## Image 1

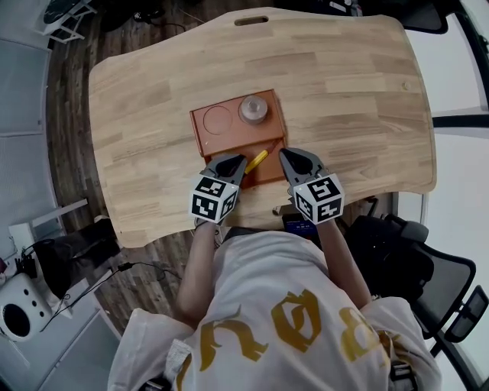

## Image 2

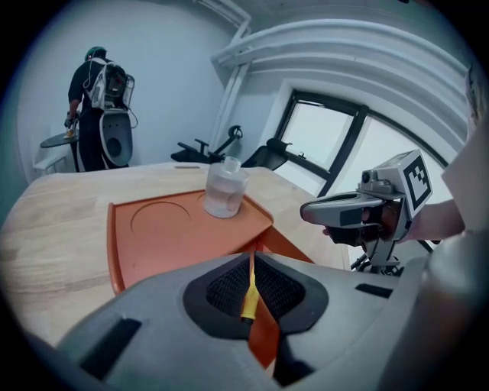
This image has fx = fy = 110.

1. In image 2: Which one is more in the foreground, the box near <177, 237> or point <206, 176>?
box near <177, 237>
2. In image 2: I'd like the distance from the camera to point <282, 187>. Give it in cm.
67.2
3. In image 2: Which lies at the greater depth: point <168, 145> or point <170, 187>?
point <168, 145>
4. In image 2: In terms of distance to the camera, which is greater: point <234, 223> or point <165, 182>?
point <165, 182>
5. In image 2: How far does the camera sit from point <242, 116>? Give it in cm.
155.5
